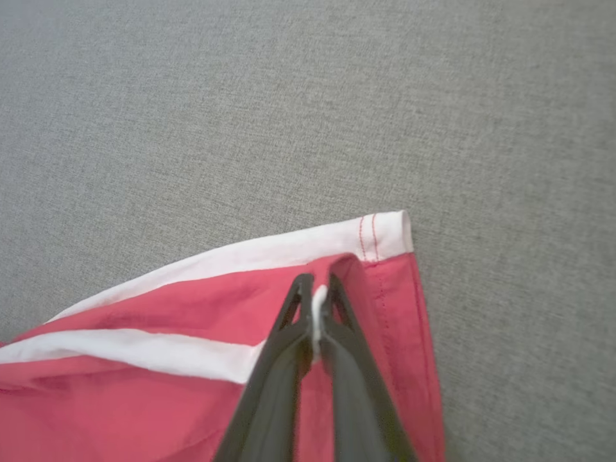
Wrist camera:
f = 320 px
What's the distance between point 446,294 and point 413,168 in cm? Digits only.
5.9
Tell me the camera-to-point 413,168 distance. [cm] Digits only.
14.9
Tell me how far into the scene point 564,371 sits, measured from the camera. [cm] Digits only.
11.6
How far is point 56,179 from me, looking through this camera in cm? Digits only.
22.8
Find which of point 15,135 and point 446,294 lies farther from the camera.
point 15,135
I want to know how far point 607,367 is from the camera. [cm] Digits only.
11.2
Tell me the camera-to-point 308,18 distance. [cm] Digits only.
18.9
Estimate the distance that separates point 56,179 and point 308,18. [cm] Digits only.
20.2
